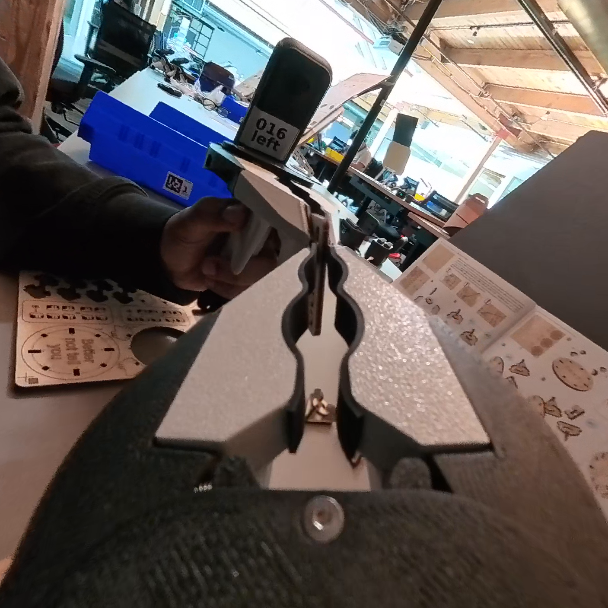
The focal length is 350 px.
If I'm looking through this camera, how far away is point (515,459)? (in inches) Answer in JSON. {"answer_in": 2.4}
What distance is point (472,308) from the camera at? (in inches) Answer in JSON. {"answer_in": 16.4}
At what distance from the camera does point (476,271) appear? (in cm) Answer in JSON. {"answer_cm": 43.6}
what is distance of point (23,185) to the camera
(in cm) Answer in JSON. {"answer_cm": 28.2}
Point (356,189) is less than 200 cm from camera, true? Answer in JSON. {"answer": false}
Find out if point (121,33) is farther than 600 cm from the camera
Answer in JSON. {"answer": false}
